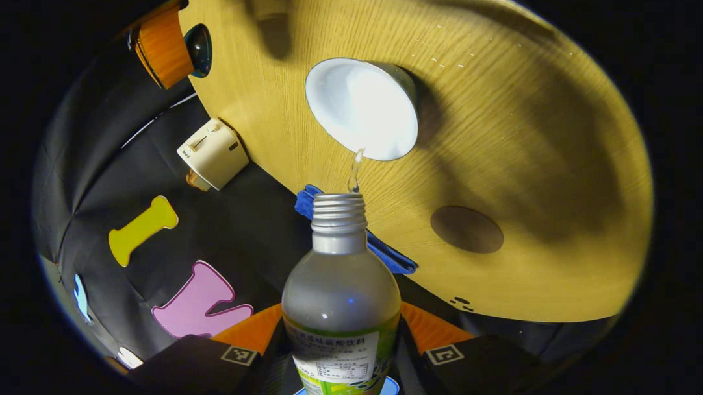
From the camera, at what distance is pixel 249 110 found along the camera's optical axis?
0.336 metres

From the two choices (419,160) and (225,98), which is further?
(225,98)

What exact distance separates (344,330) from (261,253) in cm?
48.7

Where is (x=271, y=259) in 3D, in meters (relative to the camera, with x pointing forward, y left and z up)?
(0.486, 0.207, -0.182)

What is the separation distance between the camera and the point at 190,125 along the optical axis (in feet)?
1.695

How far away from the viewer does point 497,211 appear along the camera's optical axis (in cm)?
16.2

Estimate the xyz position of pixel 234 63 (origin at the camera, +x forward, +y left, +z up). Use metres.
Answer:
(0.221, 0.177, 0.243)

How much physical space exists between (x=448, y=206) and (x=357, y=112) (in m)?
0.149

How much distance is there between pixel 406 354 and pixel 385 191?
0.728 feet

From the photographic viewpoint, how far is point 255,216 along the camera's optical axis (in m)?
0.547

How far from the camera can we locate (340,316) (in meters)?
0.075

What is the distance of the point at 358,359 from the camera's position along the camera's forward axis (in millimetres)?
71

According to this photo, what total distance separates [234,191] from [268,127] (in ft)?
1.080

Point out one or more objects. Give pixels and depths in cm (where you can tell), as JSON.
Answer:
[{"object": "open white teacup", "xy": [360, 108], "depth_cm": 12.8}, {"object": "water bottle", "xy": [341, 308]}]

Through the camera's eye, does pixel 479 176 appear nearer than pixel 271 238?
Yes

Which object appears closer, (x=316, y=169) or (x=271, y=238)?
(x=316, y=169)

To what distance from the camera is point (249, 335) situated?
76 mm

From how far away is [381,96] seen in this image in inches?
4.34
